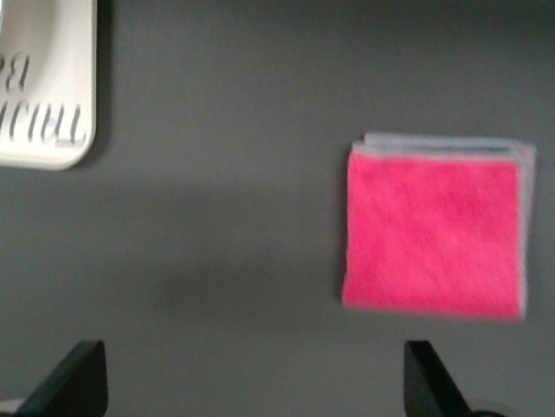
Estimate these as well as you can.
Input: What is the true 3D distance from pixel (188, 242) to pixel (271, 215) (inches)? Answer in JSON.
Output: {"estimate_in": 2.7}
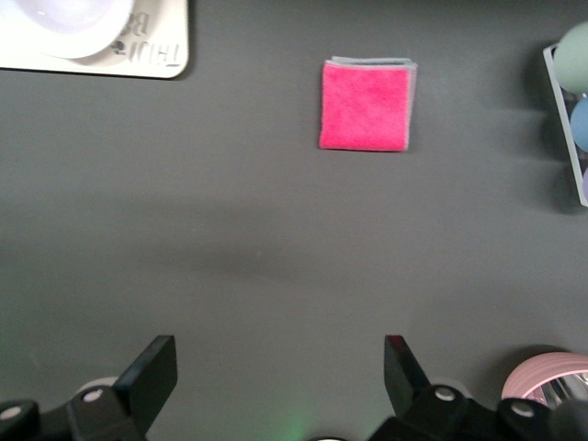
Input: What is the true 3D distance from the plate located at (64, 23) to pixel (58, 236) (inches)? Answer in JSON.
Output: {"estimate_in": 13.3}
